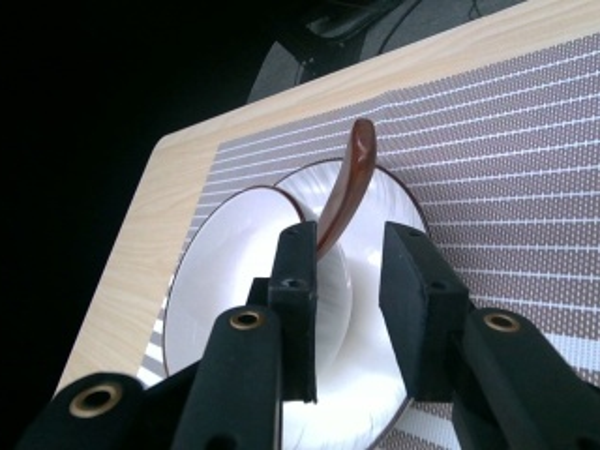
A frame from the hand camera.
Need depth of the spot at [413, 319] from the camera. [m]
0.080 m
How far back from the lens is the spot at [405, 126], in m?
0.265 m
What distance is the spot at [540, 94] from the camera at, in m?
0.208 m
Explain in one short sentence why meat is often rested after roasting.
Resting helps the meat keep its juices when it is cut.
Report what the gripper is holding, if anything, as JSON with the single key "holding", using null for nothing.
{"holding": null}
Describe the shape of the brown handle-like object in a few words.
Slender and gently curved
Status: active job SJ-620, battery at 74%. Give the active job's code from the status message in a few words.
SJ-620
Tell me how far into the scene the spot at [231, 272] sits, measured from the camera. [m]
0.253 m
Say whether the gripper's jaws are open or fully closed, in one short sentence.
The gripper's jaws are open, with a gap between them.
